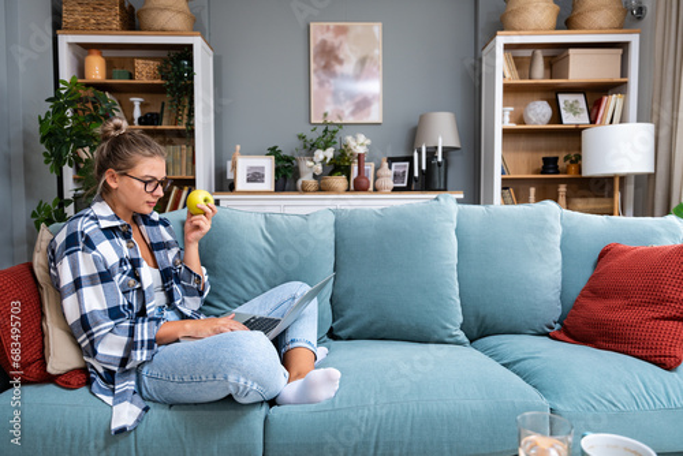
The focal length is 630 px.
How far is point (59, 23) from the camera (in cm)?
359.5
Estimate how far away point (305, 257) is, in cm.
207.5
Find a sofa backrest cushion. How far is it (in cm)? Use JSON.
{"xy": [264, 255], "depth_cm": 207.2}
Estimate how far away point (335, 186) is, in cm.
360.7
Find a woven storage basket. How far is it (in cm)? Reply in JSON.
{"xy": [597, 19], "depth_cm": 351.9}
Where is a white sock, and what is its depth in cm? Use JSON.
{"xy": [310, 388], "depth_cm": 164.1}
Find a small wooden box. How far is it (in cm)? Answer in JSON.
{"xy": [588, 64], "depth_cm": 358.8}
